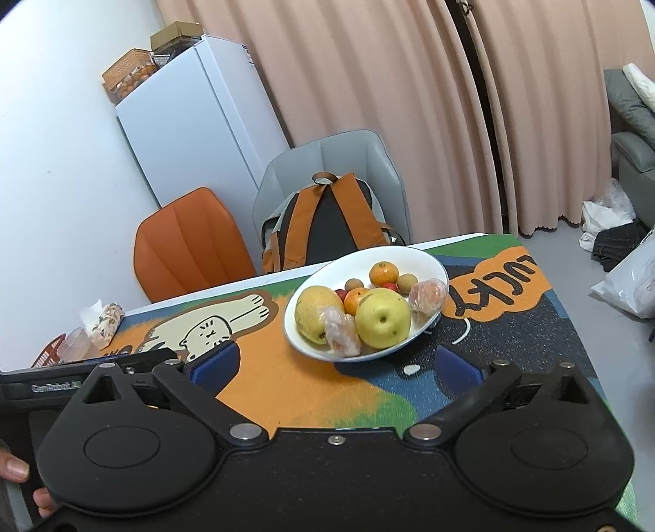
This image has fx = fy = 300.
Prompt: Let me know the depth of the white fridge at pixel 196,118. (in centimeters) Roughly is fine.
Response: It's roughly 96 centimeters from the lens.

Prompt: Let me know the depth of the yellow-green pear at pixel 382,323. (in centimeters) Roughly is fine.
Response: It's roughly 28 centimeters from the lens.

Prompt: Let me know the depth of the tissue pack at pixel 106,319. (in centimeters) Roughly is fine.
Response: It's roughly 61 centimeters from the lens.

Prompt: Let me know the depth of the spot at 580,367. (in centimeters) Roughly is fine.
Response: It's roughly 21 centimeters from the lens.

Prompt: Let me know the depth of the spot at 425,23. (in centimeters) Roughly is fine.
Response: It's roughly 99 centimeters from the lens.

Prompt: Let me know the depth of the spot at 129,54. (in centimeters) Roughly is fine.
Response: It's roughly 80 centimeters from the lens.

